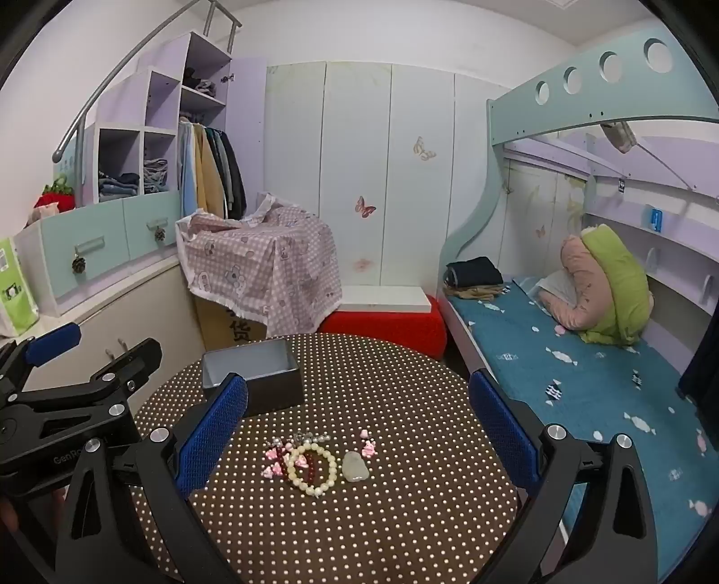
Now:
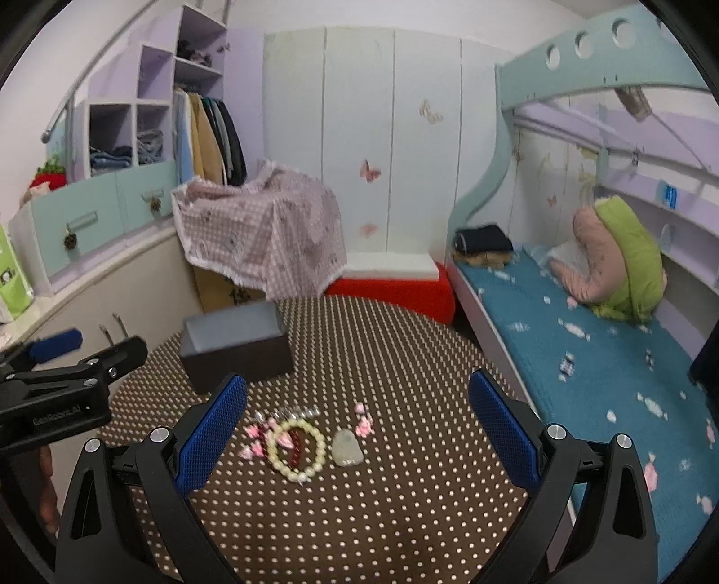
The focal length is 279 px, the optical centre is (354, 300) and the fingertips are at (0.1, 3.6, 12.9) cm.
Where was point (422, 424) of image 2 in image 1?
[418, 447]
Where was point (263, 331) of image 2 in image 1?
[275, 366]
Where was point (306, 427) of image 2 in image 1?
[319, 450]
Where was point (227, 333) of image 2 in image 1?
[241, 368]
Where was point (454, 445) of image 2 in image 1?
[446, 463]
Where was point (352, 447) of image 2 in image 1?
[359, 466]
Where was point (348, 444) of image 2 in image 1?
[355, 463]
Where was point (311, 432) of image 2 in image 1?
[323, 454]
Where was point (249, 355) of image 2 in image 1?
[263, 387]
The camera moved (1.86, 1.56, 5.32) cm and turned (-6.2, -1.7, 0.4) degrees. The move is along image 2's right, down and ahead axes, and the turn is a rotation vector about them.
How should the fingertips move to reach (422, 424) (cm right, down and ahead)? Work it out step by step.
Match in image 1: (418, 447)
Lens distortion: too large to triangulate
Depth by eye ≈ 28.3 cm
Right of the camera ≈ 7.7 cm
Down from the camera ≈ 13.9 cm
From the fingertips = (right, down, depth) − fingertips = (7.7, 13.9, 28.3) − (0.1, 3.6, 12.9) = (7.6, 10.3, 15.4) cm
If I closed now, would that point be between the fingertips? no
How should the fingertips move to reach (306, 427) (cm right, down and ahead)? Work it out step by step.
Match in image 1: (319, 450)
Lens distortion: large, but it has little effect on this depth
Corrected for the turn = (319, 450) rotated by (6.2, 1.7, -0.4) degrees = (330, 413)
Shift in x = 330 − 306 = 24 px
Pixels from centre = 330 − 354 = -24 px
Depth = (focal length × move right − pixels from centre × move ahead) ÷ shift = (279 × 1.86 − (-24) × 5.32) ÷ 24 = (518.94 − (-127.68)) ÷ 24 = 646.62 ÷ 24 = 26.9 cm
Right of the camera ≈ -5.0 cm
Down from the camera ≈ 13.4 cm
From the fingertips = (right, down, depth) − fingertips = (-5.0, 13.4, 26.9) − (0.1, 3.6, 12.9) = (-5.1, 9.8, 14.0) cm
If I closed now, would that point be between the fingertips? no
